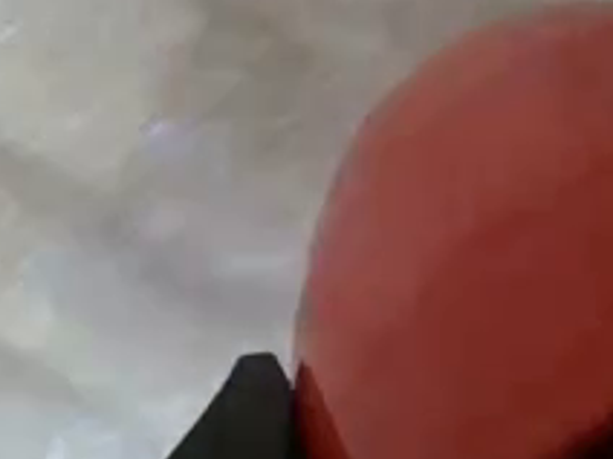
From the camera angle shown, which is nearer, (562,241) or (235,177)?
(562,241)

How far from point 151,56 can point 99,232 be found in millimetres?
39

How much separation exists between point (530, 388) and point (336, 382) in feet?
0.081

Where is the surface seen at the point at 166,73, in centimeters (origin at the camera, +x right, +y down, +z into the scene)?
(-2.8, -3.0, 18.2)

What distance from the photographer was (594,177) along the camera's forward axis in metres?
0.084

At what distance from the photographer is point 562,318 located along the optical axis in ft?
0.233

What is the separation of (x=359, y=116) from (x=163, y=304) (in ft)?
0.190

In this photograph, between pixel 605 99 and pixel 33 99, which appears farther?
pixel 33 99

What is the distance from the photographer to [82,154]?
18.9 centimetres

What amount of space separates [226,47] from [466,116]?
79mm

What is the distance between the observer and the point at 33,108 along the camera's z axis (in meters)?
0.186

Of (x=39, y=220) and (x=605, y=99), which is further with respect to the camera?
(x=39, y=220)

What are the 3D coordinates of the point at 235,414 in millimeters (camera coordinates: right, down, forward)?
(-7, 17, 86)

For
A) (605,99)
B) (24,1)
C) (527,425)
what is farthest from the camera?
(24,1)

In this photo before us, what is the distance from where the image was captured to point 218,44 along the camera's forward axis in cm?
18.0

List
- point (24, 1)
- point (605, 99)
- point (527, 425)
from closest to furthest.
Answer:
1. point (527, 425)
2. point (605, 99)
3. point (24, 1)

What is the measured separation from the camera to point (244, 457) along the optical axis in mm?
76

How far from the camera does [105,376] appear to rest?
8.17 inches

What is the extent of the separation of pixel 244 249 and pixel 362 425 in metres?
0.115

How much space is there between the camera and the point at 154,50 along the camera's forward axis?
18.1 cm

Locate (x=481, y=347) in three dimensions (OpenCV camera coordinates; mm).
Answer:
(13, 9, 74)

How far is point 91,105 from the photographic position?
0.185 m

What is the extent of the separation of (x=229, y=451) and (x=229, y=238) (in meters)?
0.118
